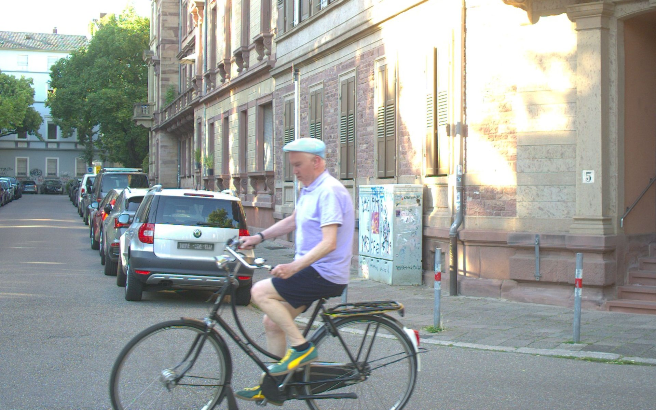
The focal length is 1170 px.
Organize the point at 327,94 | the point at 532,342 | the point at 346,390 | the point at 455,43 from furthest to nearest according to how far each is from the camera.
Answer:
the point at 327,94 > the point at 455,43 > the point at 532,342 > the point at 346,390

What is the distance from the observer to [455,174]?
1801 centimetres

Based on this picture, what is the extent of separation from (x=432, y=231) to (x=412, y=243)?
15.3 inches

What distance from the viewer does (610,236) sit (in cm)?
1520

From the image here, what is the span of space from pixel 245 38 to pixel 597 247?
931 inches

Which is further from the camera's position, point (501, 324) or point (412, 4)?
point (412, 4)

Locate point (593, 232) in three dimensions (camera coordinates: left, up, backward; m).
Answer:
(-3.52, -0.41, -15.39)

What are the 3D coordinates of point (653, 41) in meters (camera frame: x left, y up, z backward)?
(-4.43, 2.14, -15.84)

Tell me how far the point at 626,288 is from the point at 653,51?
10.6 ft

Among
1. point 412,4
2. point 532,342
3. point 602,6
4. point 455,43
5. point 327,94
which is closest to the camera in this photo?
point 532,342

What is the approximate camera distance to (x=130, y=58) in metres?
78.2

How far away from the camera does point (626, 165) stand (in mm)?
15392

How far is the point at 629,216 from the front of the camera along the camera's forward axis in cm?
1534

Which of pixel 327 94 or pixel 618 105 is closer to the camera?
pixel 618 105

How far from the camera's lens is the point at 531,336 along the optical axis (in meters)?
13.0

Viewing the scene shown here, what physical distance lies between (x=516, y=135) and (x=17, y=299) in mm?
7292

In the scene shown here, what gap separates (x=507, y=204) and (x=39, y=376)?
9.04 metres

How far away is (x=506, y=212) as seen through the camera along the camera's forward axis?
1672 centimetres

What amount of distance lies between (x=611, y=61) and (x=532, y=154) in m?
1.75

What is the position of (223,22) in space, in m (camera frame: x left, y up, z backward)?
(3.74, 6.50, -42.96)

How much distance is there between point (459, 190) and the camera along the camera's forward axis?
17.8 m

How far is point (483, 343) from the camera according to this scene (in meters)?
12.9
